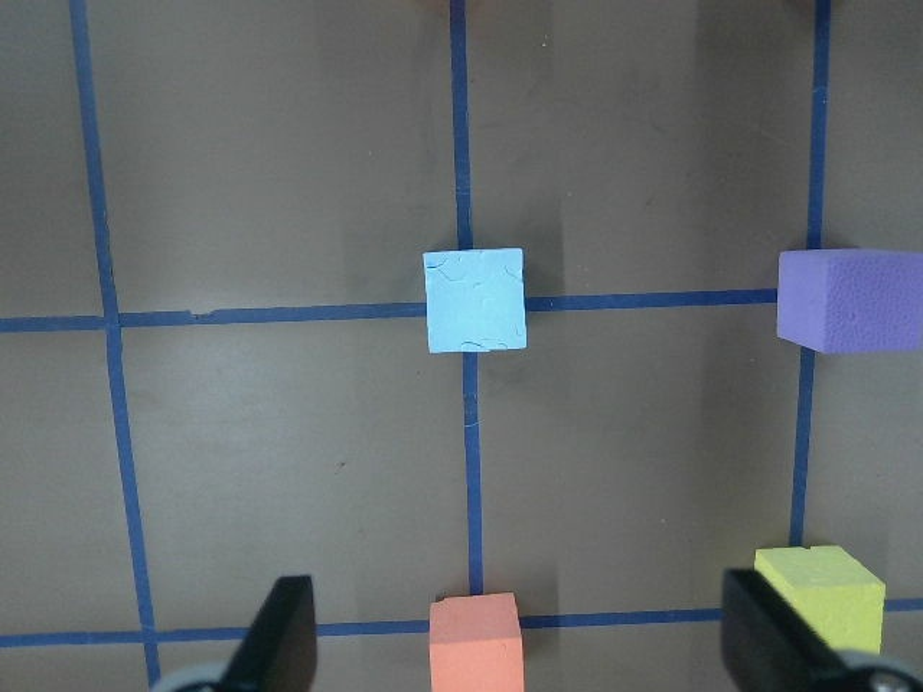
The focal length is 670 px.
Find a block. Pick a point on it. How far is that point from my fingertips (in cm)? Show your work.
Where the fingertips would meet: pixel (513, 587), depth ~ 16.0 cm
Block: pixel (476, 296), depth ~ 40.1 cm
Forward = object depth - fingertip depth = 40.1 - 16.0 = 24.1 cm
Right of the fingertips ~ -0.5 cm
Down from the fingertips ~ -8.7 cm
Distance = sqrt(forward**2 + right**2 + down**2) = sqrt(24.1**2 + (-0.5)**2 + (-8.7)**2) = 25.6 cm
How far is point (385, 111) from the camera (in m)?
0.44
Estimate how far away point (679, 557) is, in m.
0.50
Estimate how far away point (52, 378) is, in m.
0.47
